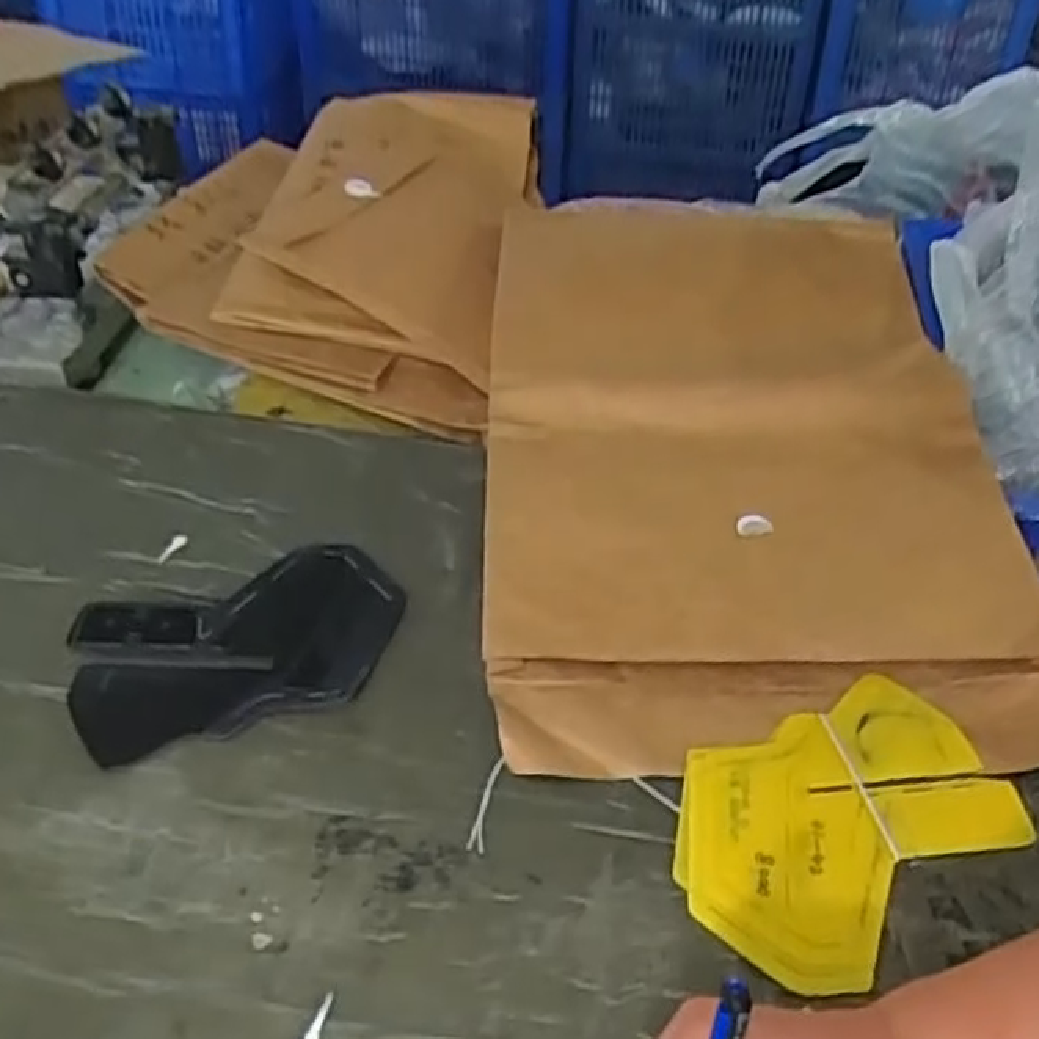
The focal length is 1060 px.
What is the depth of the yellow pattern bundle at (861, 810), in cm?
55.6
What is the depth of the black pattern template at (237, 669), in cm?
62.8
